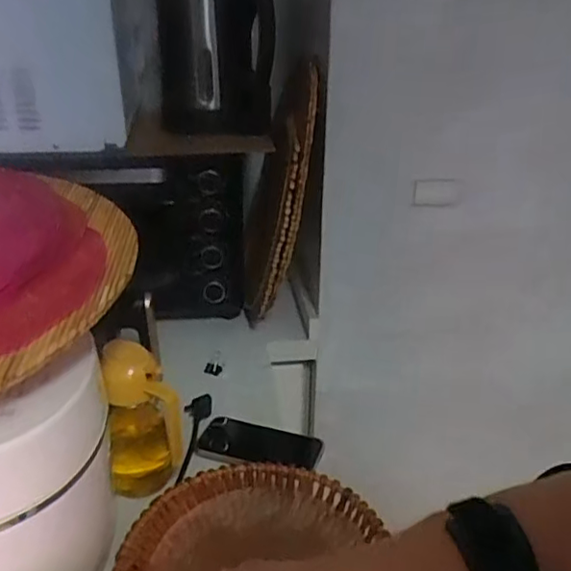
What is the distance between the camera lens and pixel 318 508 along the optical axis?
65.2cm

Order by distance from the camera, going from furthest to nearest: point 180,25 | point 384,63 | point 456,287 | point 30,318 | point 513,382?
1. point 513,382
2. point 456,287
3. point 180,25
4. point 384,63
5. point 30,318

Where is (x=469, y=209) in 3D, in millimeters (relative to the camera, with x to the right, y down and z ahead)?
(306, -127, 1002)

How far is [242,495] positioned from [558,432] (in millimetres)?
854

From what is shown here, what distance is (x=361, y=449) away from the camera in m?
1.212

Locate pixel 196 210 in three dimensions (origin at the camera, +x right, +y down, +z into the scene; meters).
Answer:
(-0.155, -0.131, 1.048)

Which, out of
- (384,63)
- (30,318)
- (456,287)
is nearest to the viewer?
(30,318)

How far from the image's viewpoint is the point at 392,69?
554mm

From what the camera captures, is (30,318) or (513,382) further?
(513,382)

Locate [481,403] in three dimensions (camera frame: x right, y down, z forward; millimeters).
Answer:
(392, 236, 1207)

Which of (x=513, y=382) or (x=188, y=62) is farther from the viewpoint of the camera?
(x=513, y=382)

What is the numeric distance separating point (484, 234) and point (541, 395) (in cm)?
40.9

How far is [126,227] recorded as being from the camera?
1.998ft

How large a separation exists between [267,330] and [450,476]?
1.695 ft

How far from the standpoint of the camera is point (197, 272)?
1111 mm

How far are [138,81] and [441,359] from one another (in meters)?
0.778

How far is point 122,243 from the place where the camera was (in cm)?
57.2

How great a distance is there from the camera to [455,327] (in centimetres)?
110.4

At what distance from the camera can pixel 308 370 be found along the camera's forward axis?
111.5 cm

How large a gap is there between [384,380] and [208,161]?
1.726ft

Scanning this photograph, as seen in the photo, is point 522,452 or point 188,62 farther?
point 522,452

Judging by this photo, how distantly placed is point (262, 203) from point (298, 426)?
437 mm

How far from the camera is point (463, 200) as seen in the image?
1.012 metres
